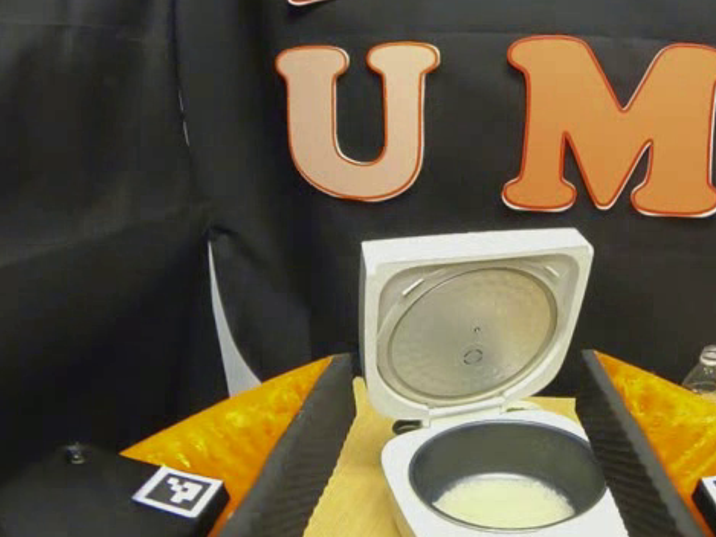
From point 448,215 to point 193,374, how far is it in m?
0.68

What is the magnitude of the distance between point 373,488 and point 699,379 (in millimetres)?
462

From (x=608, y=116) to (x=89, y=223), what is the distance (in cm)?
87.2

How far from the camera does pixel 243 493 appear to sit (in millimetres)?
91

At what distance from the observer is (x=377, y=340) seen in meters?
0.47

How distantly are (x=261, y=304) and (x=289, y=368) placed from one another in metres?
0.20

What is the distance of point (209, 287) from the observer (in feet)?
3.52

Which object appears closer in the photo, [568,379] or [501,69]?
[501,69]

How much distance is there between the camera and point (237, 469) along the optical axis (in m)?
0.10

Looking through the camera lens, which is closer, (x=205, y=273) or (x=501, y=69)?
(x=501, y=69)

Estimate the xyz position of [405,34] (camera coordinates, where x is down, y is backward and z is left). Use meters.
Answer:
(-0.436, -0.715, -0.067)

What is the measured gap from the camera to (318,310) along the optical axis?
1.08 metres

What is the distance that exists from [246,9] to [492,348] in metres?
0.86

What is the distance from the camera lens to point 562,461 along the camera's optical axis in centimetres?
49.8

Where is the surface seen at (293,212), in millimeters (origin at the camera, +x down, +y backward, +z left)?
(-126, -1002, 134)

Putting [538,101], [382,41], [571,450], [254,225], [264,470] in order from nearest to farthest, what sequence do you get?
[264,470] < [571,450] < [538,101] < [382,41] < [254,225]

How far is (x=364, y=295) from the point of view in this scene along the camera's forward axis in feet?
1.45

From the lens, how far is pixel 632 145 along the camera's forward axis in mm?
634

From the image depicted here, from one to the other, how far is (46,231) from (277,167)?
49.3 centimetres

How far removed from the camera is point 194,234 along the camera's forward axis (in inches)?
40.02

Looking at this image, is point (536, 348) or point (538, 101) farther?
point (538, 101)

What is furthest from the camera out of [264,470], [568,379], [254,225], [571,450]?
[254,225]

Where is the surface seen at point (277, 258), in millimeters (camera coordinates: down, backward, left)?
(-20, -1074, 179)
